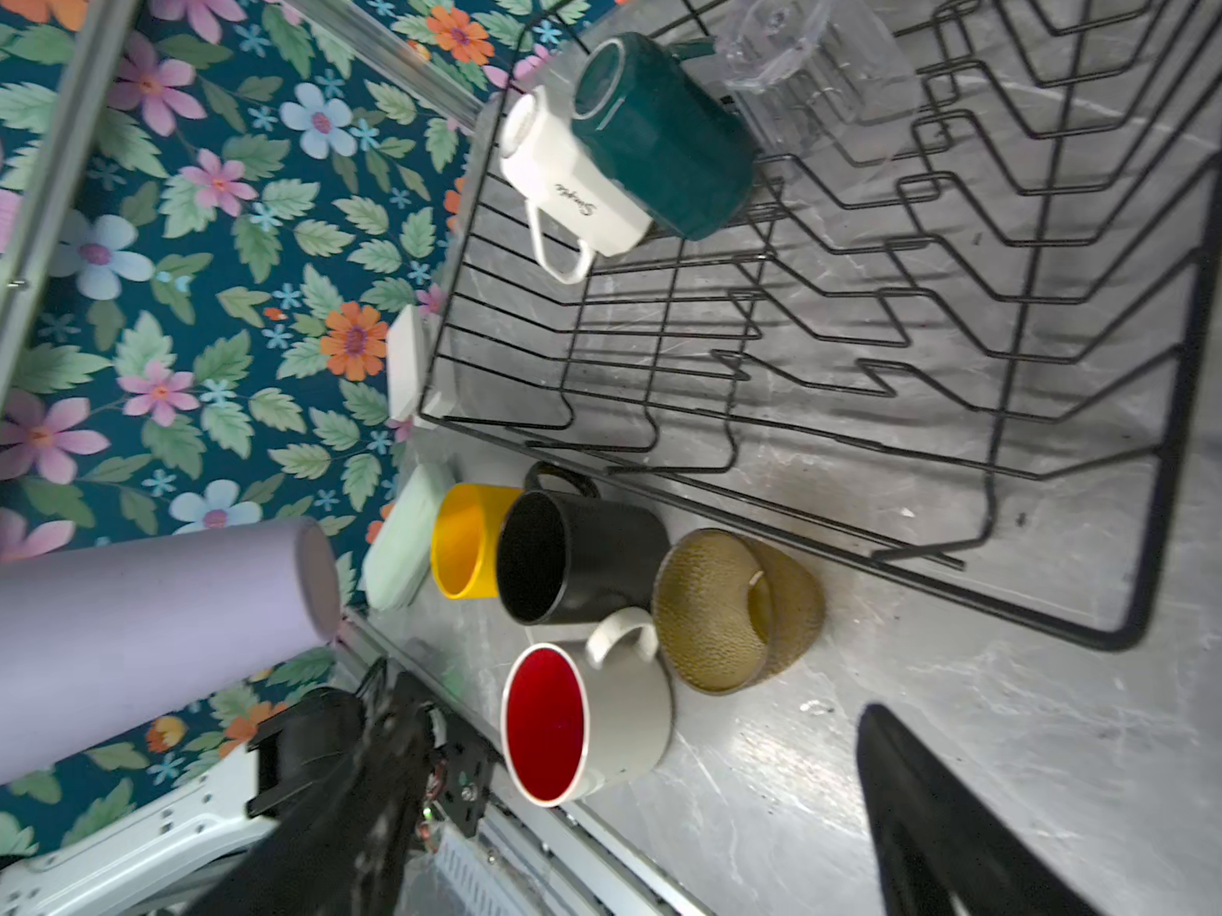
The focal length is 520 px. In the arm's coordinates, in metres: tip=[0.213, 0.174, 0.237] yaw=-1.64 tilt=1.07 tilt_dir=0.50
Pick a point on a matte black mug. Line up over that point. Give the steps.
Matte black mug: at (581, 549)
Spot straight below the gripper: (967, 675)
Offset right in the picture ≈ -0.168 m
Offset up in the picture ≈ 0.065 m
Picture right, in the arm's axes = (cos(yaw), sin(yaw)) = (cos(-1.64), sin(-1.64)) = (-0.069, -0.998)
Picture up, in the arm's axes = (-sin(yaw), cos(yaw)) = (0.998, -0.069)
Move = offset right * picture right + offset up * picture up = -0.168 * (-0.069, -0.998) + 0.065 * (0.998, -0.069) = (0.076, 0.163) m
New position = tip + move = (0.213, 0.174) + (0.076, 0.163) = (0.289, 0.337) m
Distance to move = sqrt(0.076^2 + 0.163^2) = 0.180 m
Lined up before moving (within 0.02 m)? 0.180 >= 0.02, so no
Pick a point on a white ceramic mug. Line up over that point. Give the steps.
White ceramic mug: at (586, 703)
Spot straight below the gripper: (967, 675)
Offset right in the picture ≈ -0.173 m
Offset up in the picture ≈ -0.014 m
Picture right, in the arm's axes = (cos(yaw), sin(yaw)) = (cos(-1.64), sin(-1.64)) = (-0.069, -0.998)
Picture up, in the arm's axes = (-sin(yaw), cos(yaw)) = (0.998, -0.069)
Move = offset right * picture right + offset up * picture up = -0.173 * (-0.069, -0.998) + (-0.014) * (0.998, -0.069) = (-0.002, 0.174) m
New position = tip + move = (0.213, 0.174) + (-0.002, 0.174) = (0.211, 0.348) m
Distance to move = sqrt((-0.002)^2 + 0.174^2) = 0.174 m
Lined up before moving (within 0.02 m)? 0.174 >= 0.02, so no
